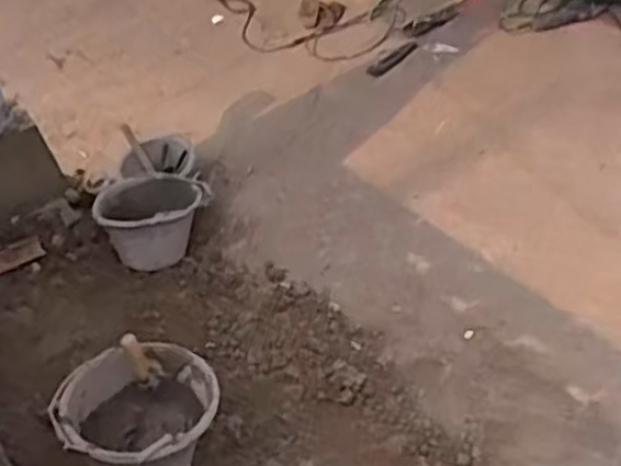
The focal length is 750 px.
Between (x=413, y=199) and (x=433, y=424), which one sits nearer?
(x=433, y=424)

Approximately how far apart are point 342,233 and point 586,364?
68.6cm

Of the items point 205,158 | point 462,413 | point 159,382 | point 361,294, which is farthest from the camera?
point 205,158

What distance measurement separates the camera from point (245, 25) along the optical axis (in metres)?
2.443

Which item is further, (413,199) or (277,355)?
(413,199)

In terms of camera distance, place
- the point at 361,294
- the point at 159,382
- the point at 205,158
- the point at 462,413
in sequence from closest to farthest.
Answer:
the point at 159,382
the point at 462,413
the point at 361,294
the point at 205,158

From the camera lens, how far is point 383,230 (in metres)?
1.953

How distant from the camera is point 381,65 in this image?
2.280m

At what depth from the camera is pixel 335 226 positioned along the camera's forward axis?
199.9 centimetres

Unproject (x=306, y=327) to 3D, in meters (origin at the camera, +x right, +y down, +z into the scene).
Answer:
(-0.008, 0.233, 1.876)

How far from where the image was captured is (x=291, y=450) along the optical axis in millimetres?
1596

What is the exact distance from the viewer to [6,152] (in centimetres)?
189.8

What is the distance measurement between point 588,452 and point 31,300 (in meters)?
1.322

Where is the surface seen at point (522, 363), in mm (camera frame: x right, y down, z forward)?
(495, 303, 1738)

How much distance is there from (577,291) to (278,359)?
2.388 feet

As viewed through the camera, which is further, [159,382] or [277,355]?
[277,355]

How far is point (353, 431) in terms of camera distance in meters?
1.672

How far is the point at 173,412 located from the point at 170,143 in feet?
2.822

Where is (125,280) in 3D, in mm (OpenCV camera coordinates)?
(-478, 121, 1981)

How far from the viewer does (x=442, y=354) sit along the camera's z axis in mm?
1778

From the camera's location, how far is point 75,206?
2046mm

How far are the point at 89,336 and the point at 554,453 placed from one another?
1101 millimetres

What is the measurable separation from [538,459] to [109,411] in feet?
2.955
